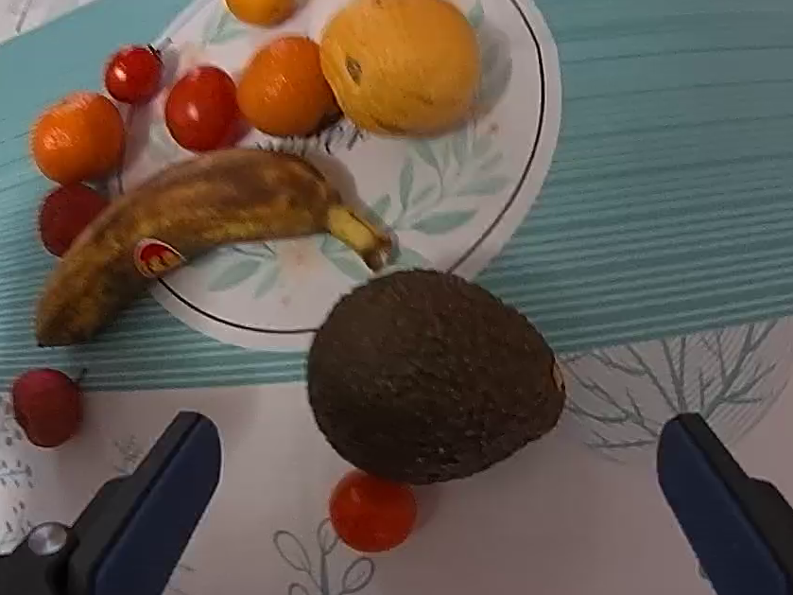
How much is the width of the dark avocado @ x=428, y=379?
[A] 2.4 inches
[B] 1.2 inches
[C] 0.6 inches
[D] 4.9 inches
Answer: [A]
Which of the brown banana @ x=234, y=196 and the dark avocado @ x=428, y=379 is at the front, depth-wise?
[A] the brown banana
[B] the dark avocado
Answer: [B]
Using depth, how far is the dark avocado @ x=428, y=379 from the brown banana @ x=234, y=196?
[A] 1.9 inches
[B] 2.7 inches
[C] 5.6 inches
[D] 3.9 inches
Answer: [D]
